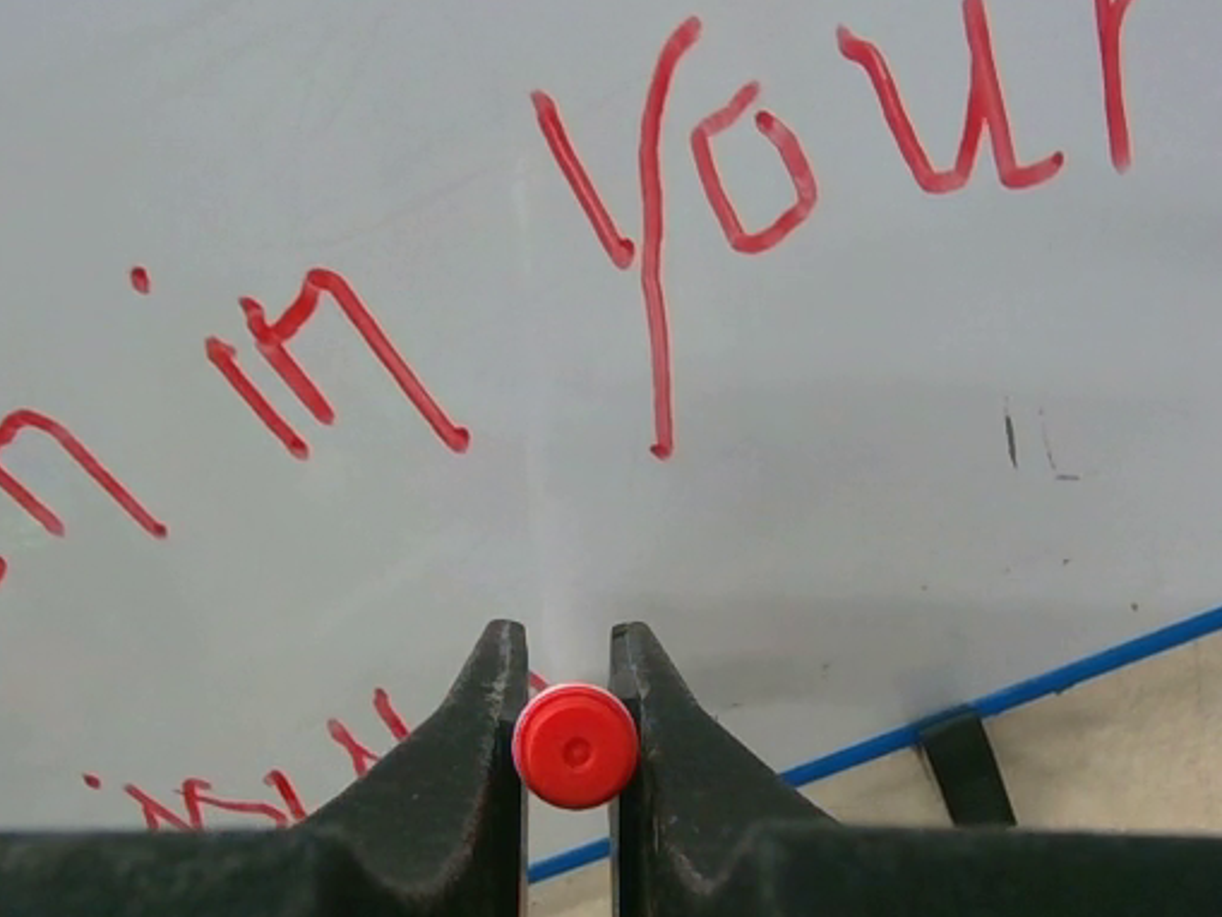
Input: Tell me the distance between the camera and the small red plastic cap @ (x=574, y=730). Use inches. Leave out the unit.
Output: 3.7
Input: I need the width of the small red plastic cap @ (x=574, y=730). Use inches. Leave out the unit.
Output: 0.4
